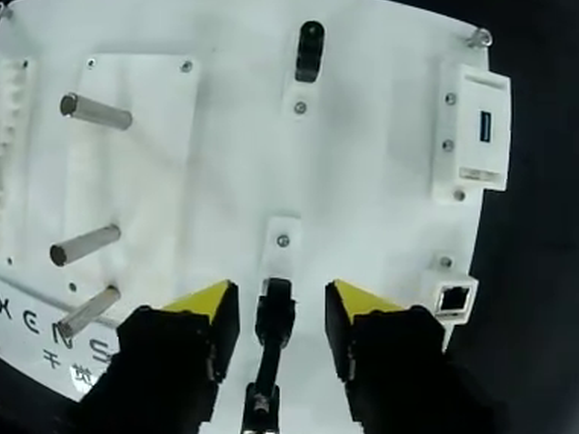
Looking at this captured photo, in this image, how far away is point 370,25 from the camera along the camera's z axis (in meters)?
0.123

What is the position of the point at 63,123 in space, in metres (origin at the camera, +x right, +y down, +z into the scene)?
(-0.114, -0.042, 0.127)

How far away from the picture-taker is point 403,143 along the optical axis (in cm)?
13.1

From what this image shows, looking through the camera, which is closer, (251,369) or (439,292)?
(439,292)

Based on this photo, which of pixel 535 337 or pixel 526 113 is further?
pixel 535 337

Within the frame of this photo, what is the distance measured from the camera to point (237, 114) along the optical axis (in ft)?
0.421

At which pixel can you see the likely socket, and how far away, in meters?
[456, 298], 0.124 meters

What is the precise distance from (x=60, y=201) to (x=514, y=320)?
26.5 cm

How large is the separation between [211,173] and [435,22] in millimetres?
127

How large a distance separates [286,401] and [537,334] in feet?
0.555

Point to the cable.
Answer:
(271, 319)

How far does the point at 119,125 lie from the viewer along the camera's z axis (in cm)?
11.5

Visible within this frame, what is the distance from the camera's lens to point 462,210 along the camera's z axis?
135mm

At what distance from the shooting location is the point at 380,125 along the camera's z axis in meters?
0.130

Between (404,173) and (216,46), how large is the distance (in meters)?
0.100

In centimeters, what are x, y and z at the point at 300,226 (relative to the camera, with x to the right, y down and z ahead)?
(0.4, 0.4, 13.5)

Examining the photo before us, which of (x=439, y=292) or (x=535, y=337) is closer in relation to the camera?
(x=439, y=292)

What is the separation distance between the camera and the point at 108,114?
10.2cm

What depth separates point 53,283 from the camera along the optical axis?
14.0cm
